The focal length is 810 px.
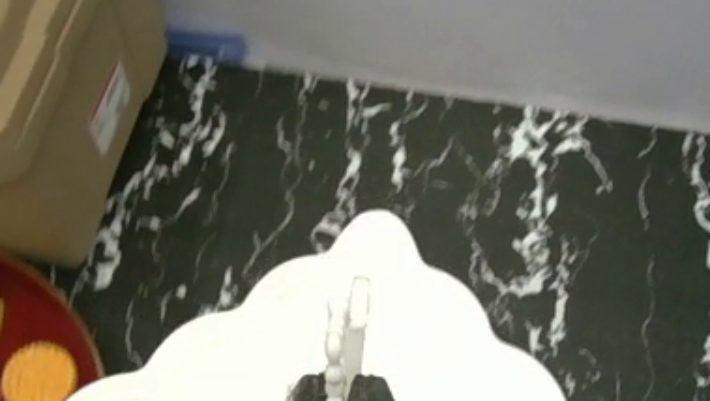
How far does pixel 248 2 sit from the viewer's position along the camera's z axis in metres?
0.626

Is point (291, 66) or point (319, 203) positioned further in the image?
point (291, 66)

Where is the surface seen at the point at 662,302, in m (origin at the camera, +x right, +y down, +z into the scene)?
(0.213, 0.071, 0.552)

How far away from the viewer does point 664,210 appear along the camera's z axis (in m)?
0.588

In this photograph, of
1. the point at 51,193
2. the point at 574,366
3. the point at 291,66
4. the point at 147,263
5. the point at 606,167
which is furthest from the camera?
the point at 291,66

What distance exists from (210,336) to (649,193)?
468 mm

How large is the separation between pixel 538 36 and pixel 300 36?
17.9cm

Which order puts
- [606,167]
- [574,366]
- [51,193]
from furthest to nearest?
[606,167] → [574,366] → [51,193]

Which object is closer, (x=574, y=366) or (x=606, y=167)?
(x=574, y=366)

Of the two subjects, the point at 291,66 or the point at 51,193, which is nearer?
the point at 51,193

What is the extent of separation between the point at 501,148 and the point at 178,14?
268 millimetres

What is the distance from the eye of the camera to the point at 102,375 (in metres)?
0.501

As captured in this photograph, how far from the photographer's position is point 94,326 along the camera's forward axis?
54.6 centimetres

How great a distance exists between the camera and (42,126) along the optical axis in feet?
1.412

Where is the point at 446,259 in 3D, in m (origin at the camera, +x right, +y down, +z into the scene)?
(0.065, 0.042, 0.569)

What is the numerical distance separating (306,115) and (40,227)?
218 mm

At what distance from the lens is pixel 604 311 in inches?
21.57

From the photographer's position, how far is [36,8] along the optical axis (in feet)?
1.411

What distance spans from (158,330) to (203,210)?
0.095 meters

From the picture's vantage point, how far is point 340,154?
613 millimetres

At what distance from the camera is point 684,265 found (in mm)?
566

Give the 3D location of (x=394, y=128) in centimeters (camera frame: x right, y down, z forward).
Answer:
(3.0, -5.3, 62.4)

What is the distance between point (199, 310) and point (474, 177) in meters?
0.220
